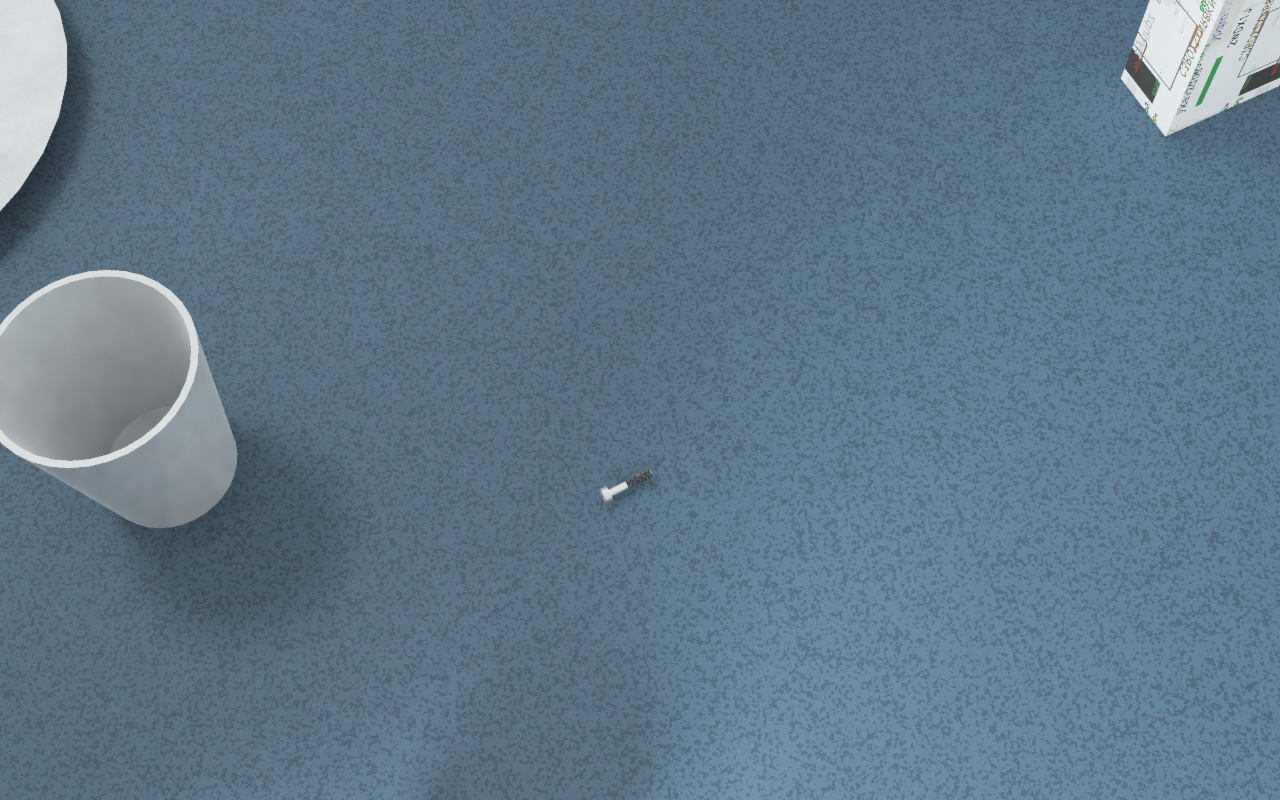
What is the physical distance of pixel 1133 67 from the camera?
2.481 feet

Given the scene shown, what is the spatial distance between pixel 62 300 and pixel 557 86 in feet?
0.90

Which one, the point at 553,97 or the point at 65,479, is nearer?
the point at 65,479

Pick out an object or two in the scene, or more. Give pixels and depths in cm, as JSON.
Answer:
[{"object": "bolt", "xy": [623, 486], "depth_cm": 68.5}]

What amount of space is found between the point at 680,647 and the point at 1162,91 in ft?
1.17

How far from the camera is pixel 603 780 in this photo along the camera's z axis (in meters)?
0.64

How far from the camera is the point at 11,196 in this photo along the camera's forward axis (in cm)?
75.4

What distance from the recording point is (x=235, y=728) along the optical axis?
65.2 cm

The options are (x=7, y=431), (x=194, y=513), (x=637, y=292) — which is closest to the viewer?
(x=7, y=431)

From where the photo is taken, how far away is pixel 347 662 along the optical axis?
0.66 m

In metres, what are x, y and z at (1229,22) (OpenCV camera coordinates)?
(0.262, -0.168, 0.684)

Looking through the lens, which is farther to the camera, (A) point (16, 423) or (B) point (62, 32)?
(B) point (62, 32)

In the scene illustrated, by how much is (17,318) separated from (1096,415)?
466 mm

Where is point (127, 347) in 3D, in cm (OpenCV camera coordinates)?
(-22.5, -2.3, 67.6)

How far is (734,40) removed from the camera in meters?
0.80

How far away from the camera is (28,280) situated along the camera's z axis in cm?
75.4

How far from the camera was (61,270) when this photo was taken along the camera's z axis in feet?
2.48

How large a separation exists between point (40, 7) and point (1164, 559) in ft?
2.04
